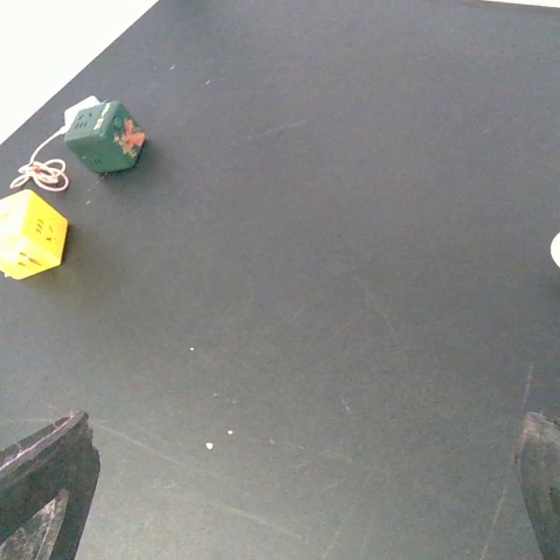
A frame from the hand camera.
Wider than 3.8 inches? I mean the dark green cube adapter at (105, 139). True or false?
false
